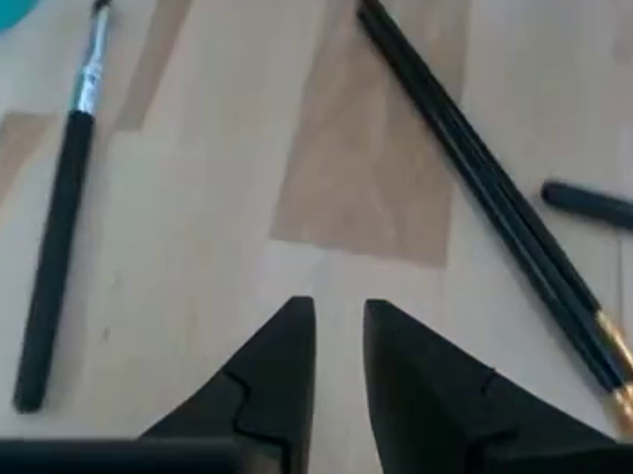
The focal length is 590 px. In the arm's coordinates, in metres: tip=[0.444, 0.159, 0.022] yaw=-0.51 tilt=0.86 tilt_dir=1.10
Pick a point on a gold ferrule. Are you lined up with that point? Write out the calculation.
Gold ferrule: at (606, 324)
Spot straight below the gripper: (335, 368)
Error right in the image ≈ 0.064 m
Error up in the image ≈ 0.009 m
Image right, in the arm's axes = (cos(yaw), sin(yaw)) = (cos(-0.51), sin(-0.51)) = (0.873, -0.488)
Image up, in the arm's axes = (-sin(yaw), cos(yaw)) = (0.488, 0.873)
Move = error right × image right + error up × image up = 0.064 × (0.873, -0.488) + 0.009 × (0.488, 0.873) = (0.060, -0.023) m
New position = tip + move = (0.444, 0.159) + (0.060, -0.023) = (0.504, 0.136) m
Length of the move = √(0.060² + (-0.023)²) = 0.064 m
Lined up (within 0.02 m)? 0.064 ≥ 0.02, so no
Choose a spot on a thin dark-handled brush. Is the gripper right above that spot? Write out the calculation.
Thin dark-handled brush: at (44, 315)
Spot straight below the gripper: (335, 368)
Error right in the image ≈ -0.071 m
Error up in the image ≈ 0.012 m
Image right, in the arm's axes = (cos(yaw), sin(yaw)) = (cos(-0.51), sin(-0.51)) = (0.873, -0.488)
Image up, in the arm's axes = (-sin(yaw), cos(yaw)) = (0.488, 0.873)
Move = error right × image right + error up × image up = -0.071 × (0.873, -0.488) + 0.012 × (0.488, 0.873) = (-0.056, 0.045) m
New position = tip + move = (0.444, 0.159) + (-0.056, 0.045) = (0.388, 0.204) m
Length of the move = √((-0.056)² + 0.045²) = 0.072 m
Lined up (within 0.02 m)? 0.072 ≥ 0.02, so no
